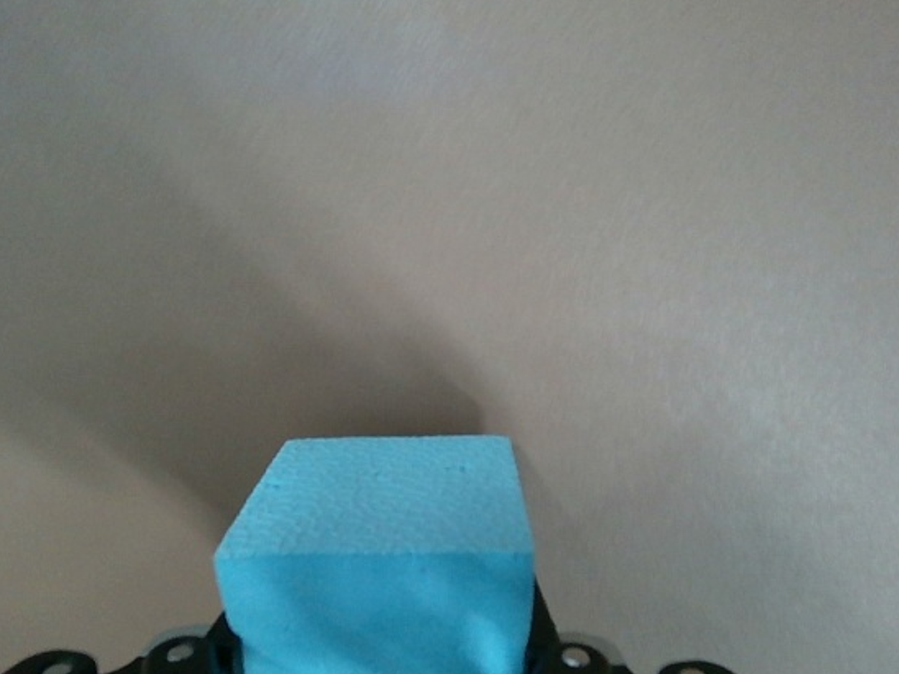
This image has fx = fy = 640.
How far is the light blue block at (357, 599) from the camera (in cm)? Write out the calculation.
True size ~ 5.7 cm
Edges: (223, 599), (532, 599)
Size in pixels = 532 - 223 = 309 px
Depth = focal length * true size / size in pixels = 640 * 5.7 / 309 = 11.8 cm
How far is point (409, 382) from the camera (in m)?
0.18
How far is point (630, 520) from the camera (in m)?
0.18
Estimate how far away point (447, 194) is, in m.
0.16
